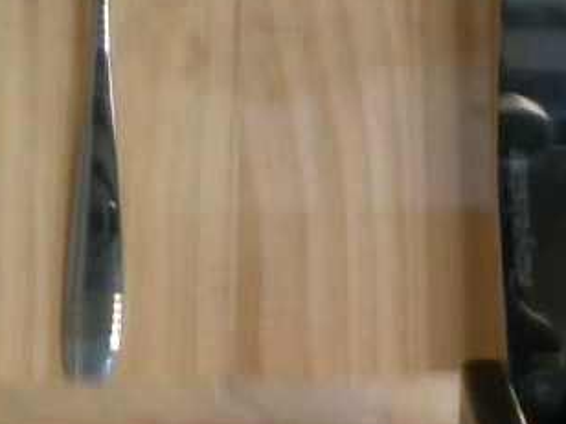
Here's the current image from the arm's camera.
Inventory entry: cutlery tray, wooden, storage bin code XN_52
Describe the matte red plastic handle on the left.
The handle on the left is not matte red plastic; it is shiny, silvery metal.
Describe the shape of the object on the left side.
long and slender, widening toward a rounded end
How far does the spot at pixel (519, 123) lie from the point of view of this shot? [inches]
6.8 inches
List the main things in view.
metal utensil handle, wooden surface, dark object at the right edge
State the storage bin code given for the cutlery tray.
XN_52
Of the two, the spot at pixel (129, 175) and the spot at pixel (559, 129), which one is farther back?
the spot at pixel (129, 175)
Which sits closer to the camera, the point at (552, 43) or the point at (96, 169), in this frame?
the point at (552, 43)
